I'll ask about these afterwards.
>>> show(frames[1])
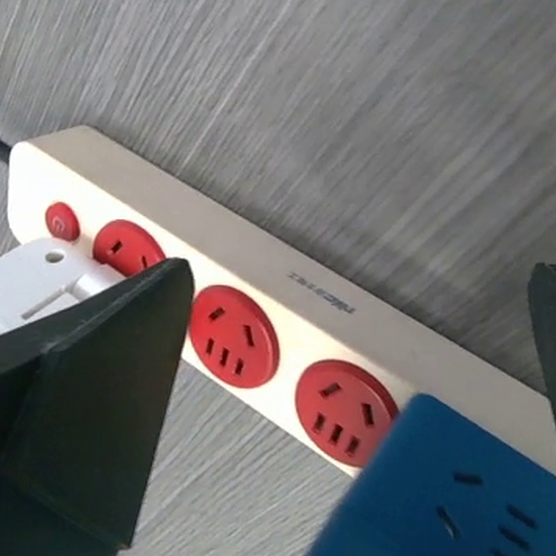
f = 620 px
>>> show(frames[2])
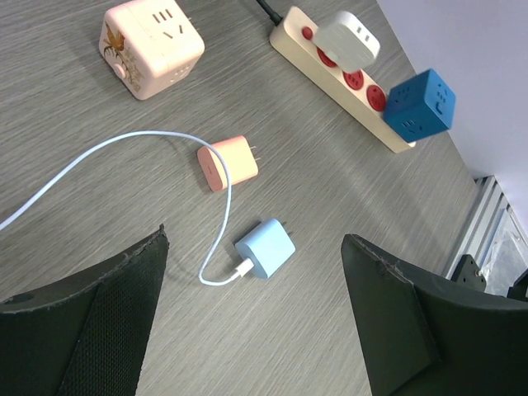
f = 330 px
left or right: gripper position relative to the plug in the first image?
Left.

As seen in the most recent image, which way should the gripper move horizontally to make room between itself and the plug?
Right.

